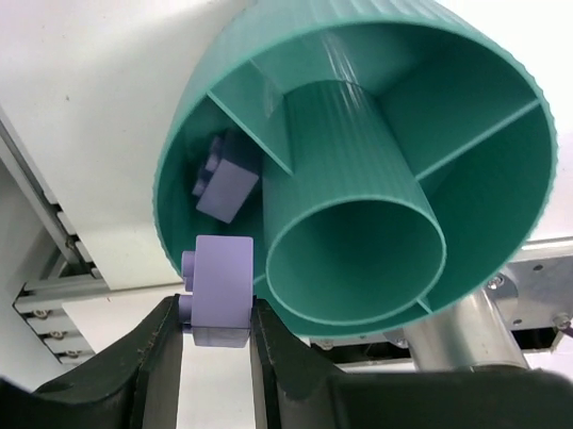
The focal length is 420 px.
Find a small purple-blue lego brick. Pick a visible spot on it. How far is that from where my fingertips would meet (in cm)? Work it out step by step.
Where the fingertips would meet: at (217, 308), depth ≈ 14.9 cm
Small purple-blue lego brick: at (218, 268), depth ≈ 13.9 cm
Ahead = object depth - fingertip depth = 13.9 - 14.9 = -1.0 cm
Right of the fingertips ≈ 0.1 cm
Down from the fingertips ≈ -1.4 cm
Distance = sqrt(ahead^2 + right^2 + down^2) = sqrt((-1.0)^2 + 0.1^2 + (-1.4)^2) = 1.7 cm
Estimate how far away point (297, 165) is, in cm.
14.7
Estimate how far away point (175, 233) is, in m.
0.183
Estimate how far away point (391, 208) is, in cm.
17.0
